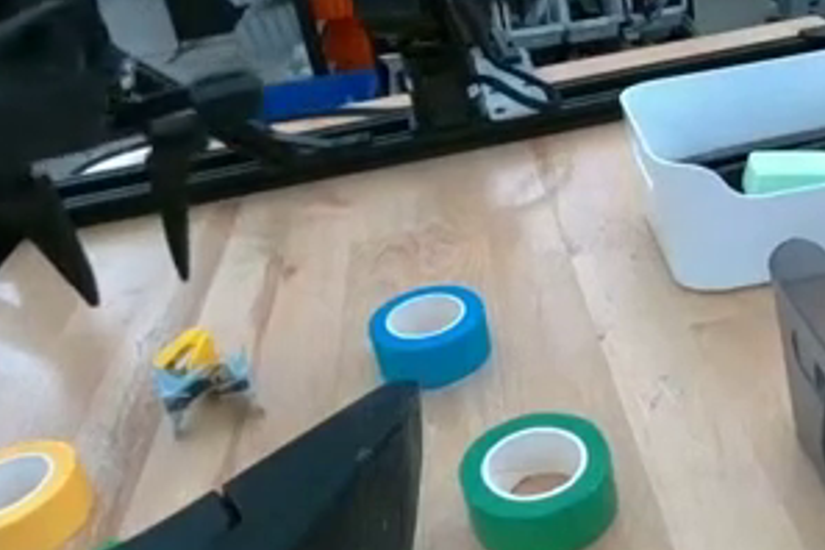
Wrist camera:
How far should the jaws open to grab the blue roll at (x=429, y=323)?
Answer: approximately 2.3 inches
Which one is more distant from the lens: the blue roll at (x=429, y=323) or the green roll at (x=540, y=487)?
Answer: the blue roll
